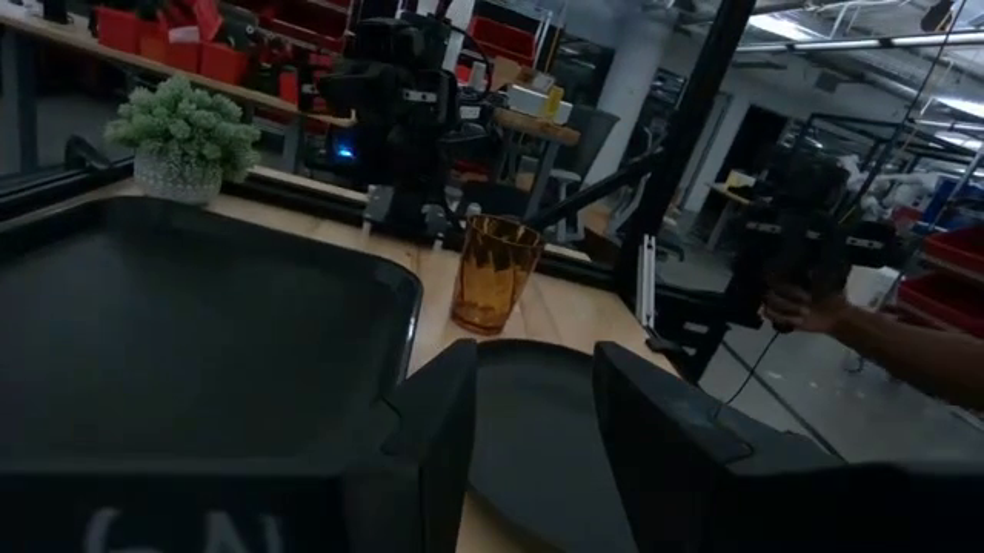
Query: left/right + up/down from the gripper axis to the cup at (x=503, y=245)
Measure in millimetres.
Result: Shift 4 mm left and 80 mm down.
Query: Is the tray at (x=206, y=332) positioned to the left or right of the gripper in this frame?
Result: My answer: left.
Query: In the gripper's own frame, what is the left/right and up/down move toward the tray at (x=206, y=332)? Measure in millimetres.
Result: Go 244 mm left and 119 mm down.
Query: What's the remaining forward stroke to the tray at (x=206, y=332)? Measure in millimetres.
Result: 264 mm forward.
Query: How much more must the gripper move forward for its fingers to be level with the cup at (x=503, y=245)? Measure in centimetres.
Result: Roughly 38.4 cm.
